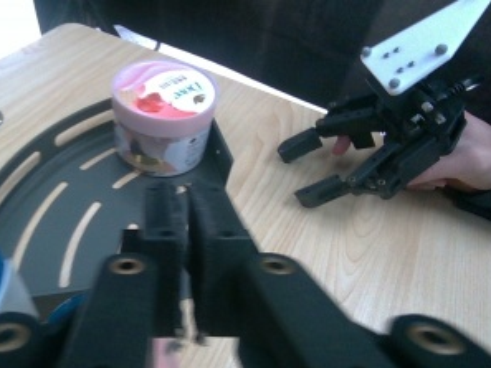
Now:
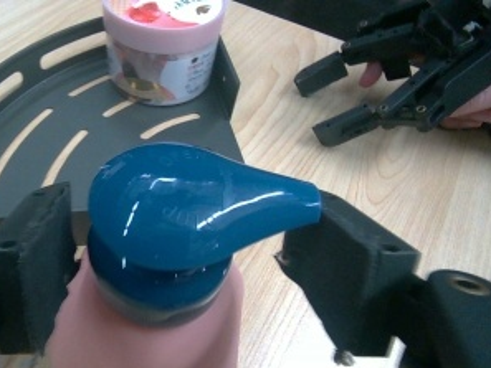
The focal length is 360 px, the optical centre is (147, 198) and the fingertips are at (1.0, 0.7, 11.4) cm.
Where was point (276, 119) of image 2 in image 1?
[265, 185]
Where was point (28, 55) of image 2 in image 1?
[45, 136]
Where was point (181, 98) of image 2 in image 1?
[181, 170]
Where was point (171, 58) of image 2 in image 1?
[173, 140]
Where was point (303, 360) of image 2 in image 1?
out of view
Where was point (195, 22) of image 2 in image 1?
[194, 111]
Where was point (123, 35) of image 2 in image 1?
[131, 122]
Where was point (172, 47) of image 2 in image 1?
[175, 132]
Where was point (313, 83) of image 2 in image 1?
[293, 153]
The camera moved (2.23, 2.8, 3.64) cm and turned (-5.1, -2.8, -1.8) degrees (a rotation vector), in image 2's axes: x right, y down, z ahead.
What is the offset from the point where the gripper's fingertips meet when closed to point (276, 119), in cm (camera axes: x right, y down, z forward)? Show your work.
In image 1: (265, 185)
Lens distortion: small
With the camera's turn undone = (265, 185) rotated by (5.1, 2.8, 1.8) degrees = (287, 156)
Shift in y = 156 - 119 = 37 px
Pixels from centre = 156 - 198 = -42 px
Depth = (focal length * move down - pixels from centre * move ahead) / shift = (360 * 2.8 - (-42) * 3.64) / 37 = (1008 - (-152.88)) / 37 = 1160.88 / 37 = 31.4 cm
Right of the camera = (x - centre x) * depth / focal length = (276 - 147) * 31.4 / 360 = 11.3 cm
Down from the camera = (y - centre y) * depth / focal length = (119 - 198) * 31.4 / 360 = -6.9 cm
Offset = (right, down, depth) - fingertips = (11.3, -6.9, 31.4) - (1.0, 0.7, 11.4) = (10.3, -7.6, 20.0) cm
Between the fingers? no
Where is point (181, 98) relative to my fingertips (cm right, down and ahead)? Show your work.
In image 1: (181, 170)
Lens distortion: small
With the camera's turn undone = (181, 170) rotated by (5.1, 2.8, 1.8) degrees = (201, 139)
Shift in y = 139 - 98 = 41 px
Pixels from centre = 139 - 198 = -59 px
Depth = (focal length * move down - pixels from centre * move ahead) / shift = (360 * 2.8 - (-59) * 3.64) / 41 = (1008 - (-214.76)) / 41 = 1222.76 / 41 = 29.8 cm
Right of the camera = (x - centre x) * depth / focal length = (181 - 147) * 29.8 / 360 = 2.8 cm
Down from the camera = (y - centre y) * depth / focal length = (98 - 198) * 29.8 / 360 = -8.3 cm
Offset = (right, down, depth) - fingertips = (2.8, -8.3, 29.8) - (1.0, 0.7, 11.4) = (1.8, -9.0, 18.4) cm
Between the fingers? no
